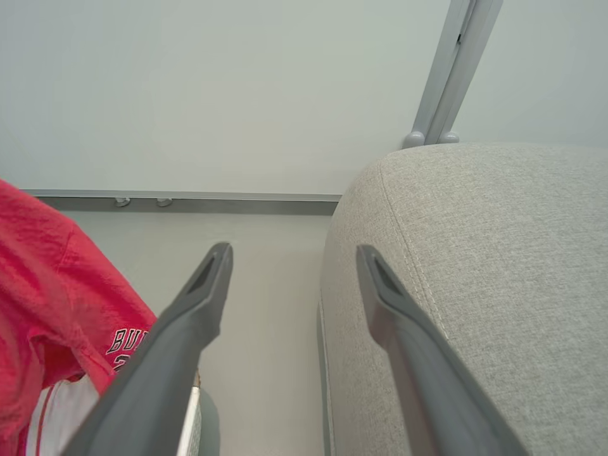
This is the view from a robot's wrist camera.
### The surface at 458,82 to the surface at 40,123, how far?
approx 31.4 inches

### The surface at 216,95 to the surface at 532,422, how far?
approx 23.3 inches

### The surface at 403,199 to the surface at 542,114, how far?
approx 20.7 inches

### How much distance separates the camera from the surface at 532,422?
About 6.2 inches from the camera.

